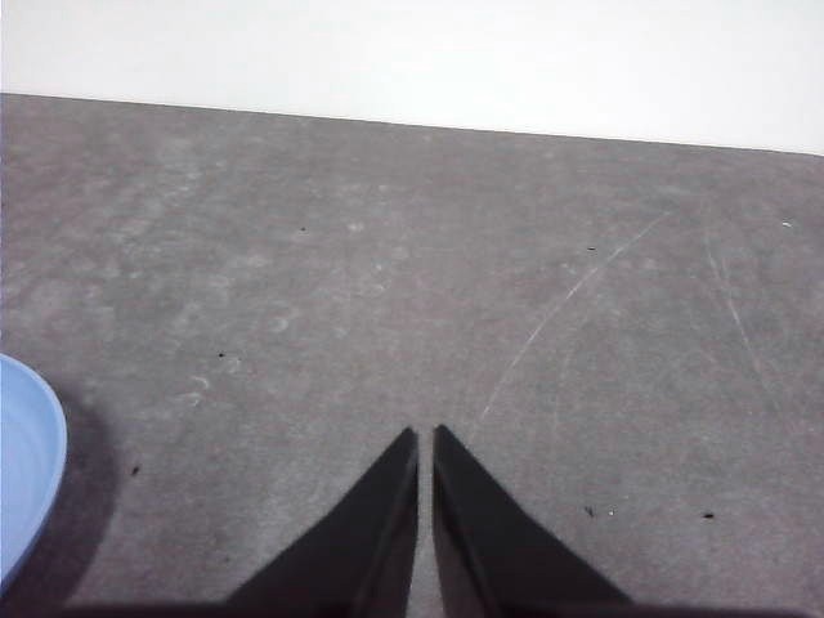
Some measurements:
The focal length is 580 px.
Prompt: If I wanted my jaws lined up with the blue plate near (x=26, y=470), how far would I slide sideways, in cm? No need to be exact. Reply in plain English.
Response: The lateral move that lines the hand up with the blue plate near (x=26, y=470) is 17 centimeters left.

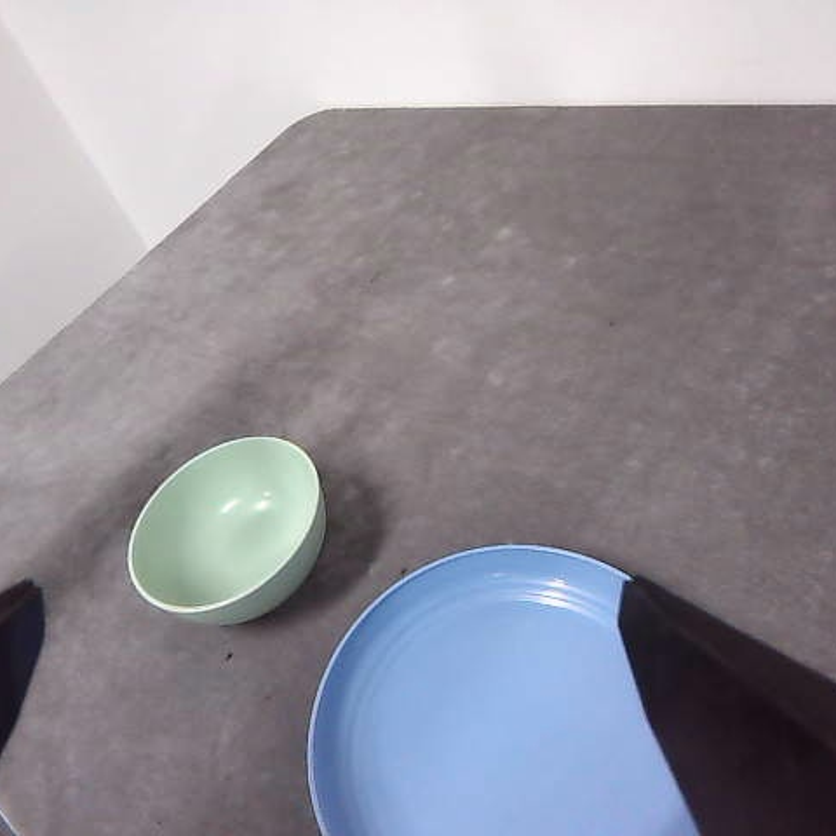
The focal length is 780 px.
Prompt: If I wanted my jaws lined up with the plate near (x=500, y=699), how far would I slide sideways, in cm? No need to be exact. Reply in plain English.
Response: The lateral move that lines the hand up with the plate near (x=500, y=699) is 9 centimeters right.

